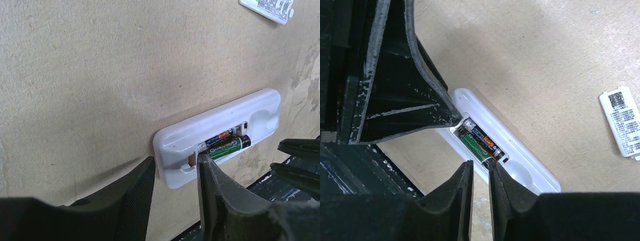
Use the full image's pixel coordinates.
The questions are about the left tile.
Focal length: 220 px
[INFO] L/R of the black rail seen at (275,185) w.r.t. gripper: right
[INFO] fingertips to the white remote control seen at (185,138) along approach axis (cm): 1.1
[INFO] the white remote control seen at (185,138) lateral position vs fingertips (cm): 0.4 to the right
